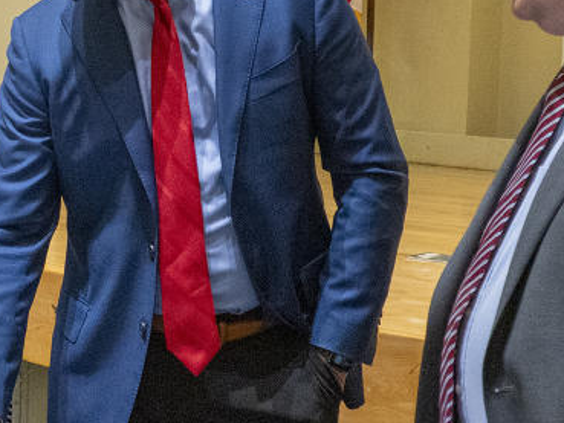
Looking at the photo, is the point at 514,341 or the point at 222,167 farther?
the point at 222,167

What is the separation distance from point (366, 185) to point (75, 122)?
1.32 ft

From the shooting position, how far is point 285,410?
157cm

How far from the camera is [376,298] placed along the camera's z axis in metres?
1.59

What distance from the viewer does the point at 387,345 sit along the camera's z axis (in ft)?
7.23

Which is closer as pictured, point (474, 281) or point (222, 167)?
point (474, 281)

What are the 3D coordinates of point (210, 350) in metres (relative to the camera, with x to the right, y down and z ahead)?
(-0.10, 0.18, 1.56)

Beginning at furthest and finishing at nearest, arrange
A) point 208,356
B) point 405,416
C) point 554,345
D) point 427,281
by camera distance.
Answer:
point 427,281 > point 405,416 > point 208,356 > point 554,345

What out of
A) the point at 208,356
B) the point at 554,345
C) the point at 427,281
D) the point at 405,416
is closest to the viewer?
the point at 554,345

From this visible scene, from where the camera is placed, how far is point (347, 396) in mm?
1676

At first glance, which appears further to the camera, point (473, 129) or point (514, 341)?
point (473, 129)

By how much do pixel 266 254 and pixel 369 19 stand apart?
4.64 m

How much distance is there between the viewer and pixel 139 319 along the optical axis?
1.59 m

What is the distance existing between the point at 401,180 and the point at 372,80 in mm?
144

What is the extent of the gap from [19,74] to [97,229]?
245 mm

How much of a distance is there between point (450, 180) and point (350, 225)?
4.14 m

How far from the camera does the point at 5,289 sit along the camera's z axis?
1.54 metres

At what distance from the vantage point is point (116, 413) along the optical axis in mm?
1586

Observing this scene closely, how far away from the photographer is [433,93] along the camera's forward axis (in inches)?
255

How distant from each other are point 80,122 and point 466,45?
4.94m

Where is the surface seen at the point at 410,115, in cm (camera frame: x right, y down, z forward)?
(70, -53, 656)

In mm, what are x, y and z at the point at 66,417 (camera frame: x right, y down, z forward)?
(-298, 286, 1629)

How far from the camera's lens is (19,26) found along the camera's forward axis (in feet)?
5.42
